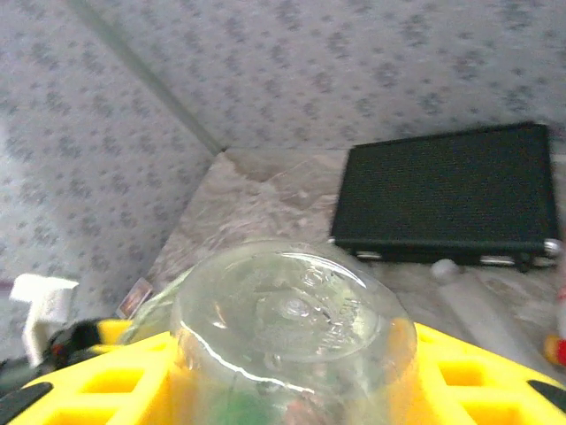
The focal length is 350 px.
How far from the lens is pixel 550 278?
16.91 inches

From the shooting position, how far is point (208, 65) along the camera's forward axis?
698mm

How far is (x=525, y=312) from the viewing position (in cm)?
42.4

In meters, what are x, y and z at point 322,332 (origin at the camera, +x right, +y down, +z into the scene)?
(0.008, 0.026, 0.074)

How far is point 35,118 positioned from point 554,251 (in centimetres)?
86.0

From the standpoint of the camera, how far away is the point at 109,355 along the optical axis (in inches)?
2.94

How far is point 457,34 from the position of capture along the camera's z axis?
17.01 inches

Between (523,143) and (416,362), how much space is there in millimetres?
521

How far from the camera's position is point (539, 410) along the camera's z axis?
0.179ft

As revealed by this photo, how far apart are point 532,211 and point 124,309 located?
788 mm

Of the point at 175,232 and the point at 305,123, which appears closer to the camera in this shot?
the point at 305,123

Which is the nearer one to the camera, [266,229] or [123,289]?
[266,229]

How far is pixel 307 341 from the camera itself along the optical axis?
71 millimetres

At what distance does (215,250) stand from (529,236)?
0.57 m

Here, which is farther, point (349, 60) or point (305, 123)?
point (305, 123)

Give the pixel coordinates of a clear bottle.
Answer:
(286, 319)

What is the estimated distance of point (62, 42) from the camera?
675 millimetres

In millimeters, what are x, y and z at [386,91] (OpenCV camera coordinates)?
(166, -198, 561)
